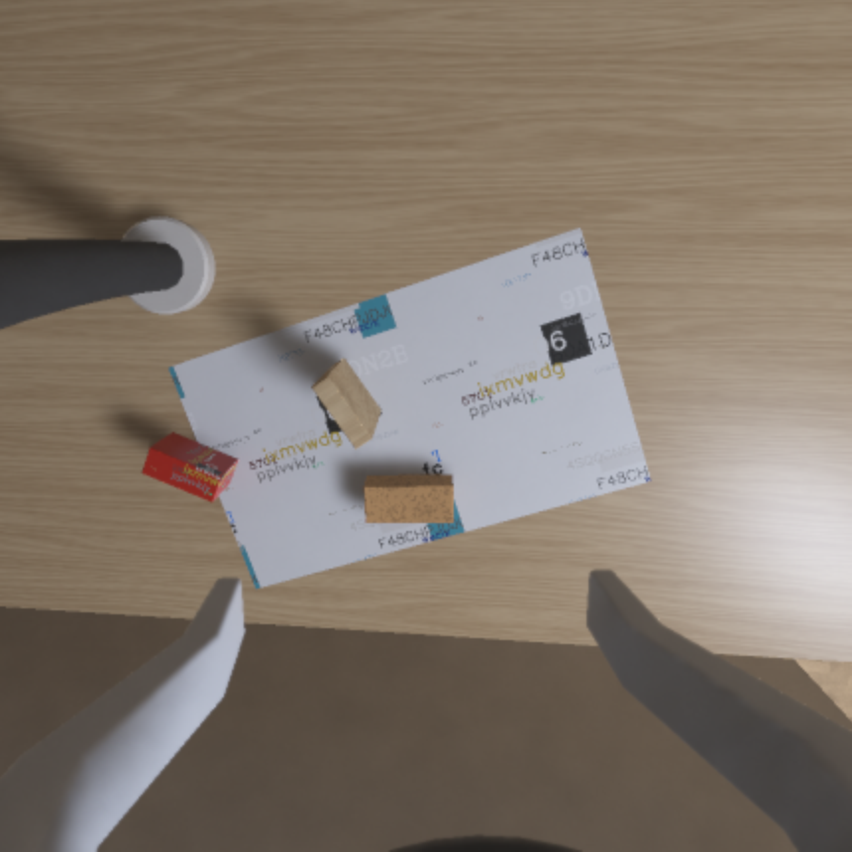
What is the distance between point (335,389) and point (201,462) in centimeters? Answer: 17.3
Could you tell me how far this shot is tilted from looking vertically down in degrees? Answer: 15
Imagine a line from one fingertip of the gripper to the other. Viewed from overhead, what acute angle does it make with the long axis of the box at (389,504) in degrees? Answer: 1
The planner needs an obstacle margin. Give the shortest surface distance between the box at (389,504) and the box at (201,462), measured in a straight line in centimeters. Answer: 13.1
